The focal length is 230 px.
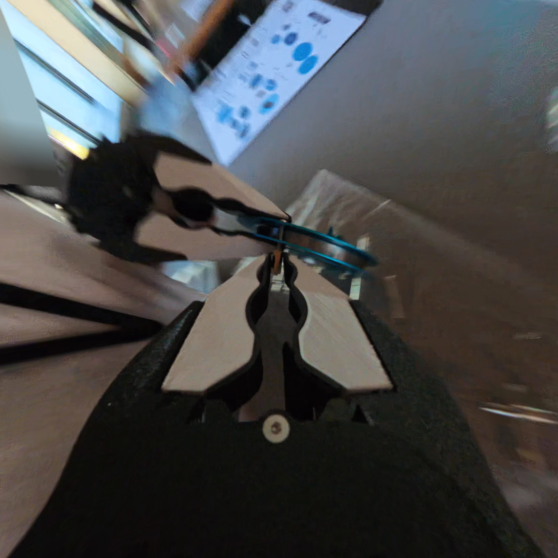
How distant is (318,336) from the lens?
0.259 feet

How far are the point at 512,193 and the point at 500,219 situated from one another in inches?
0.91

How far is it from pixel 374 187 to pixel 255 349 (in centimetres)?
23.8

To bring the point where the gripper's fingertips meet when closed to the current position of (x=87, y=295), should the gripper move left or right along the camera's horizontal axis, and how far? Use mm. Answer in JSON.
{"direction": "left", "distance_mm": 167}

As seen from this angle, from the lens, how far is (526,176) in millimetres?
181

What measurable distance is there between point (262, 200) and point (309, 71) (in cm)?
34.8

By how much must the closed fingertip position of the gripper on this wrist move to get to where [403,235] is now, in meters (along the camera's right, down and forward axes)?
(0.117, -0.026, 0.066)

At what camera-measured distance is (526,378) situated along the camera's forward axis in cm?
15.2

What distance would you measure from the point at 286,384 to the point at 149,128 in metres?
4.066

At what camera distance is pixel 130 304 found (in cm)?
23.0

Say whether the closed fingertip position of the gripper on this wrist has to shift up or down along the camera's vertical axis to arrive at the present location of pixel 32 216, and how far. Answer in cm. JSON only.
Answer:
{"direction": "up", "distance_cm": 4.1}

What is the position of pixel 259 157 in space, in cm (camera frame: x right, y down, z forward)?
(-3.1, -19.4, 37.3)

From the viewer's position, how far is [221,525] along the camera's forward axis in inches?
1.54

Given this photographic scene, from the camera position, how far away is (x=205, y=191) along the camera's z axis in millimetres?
158

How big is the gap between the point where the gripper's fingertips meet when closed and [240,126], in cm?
38.7

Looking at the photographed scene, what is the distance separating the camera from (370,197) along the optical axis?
0.813ft

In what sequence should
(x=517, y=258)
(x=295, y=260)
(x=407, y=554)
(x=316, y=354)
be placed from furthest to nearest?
1. (x=517, y=258)
2. (x=295, y=260)
3. (x=316, y=354)
4. (x=407, y=554)

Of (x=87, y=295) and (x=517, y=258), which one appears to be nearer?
(x=517, y=258)

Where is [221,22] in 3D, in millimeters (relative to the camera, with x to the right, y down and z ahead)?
(-194, -864, 789)

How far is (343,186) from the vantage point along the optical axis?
0.887 feet

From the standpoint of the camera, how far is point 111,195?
0.536 feet

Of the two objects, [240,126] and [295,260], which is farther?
[240,126]

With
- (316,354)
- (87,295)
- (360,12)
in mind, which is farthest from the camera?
(360,12)

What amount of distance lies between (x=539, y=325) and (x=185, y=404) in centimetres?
21.9

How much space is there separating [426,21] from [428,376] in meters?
0.409

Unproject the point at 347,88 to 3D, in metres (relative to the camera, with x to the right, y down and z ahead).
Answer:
(0.091, -0.254, 0.313)

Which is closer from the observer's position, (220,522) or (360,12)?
(220,522)
